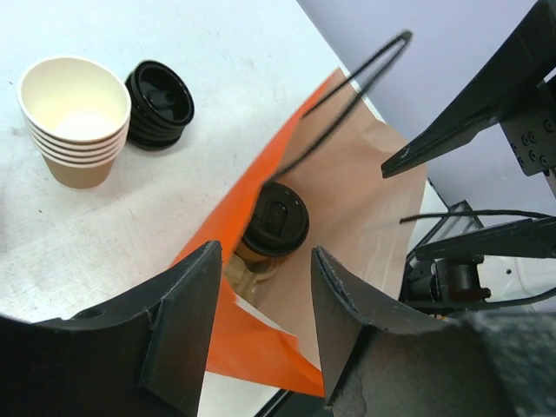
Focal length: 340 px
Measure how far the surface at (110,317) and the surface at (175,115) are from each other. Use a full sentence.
The surface at (110,317) and the surface at (175,115) sit about 416 millimeters from each other.
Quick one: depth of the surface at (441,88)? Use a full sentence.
The camera sees the surface at (441,88) at a depth of 702 millimeters.
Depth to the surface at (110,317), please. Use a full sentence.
The distance from the camera to the surface at (110,317) is 70 millimeters.
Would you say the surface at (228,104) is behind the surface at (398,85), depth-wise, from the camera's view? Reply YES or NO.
NO
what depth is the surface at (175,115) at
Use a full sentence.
Looking through the camera, the surface at (175,115) is about 447 millimeters away.
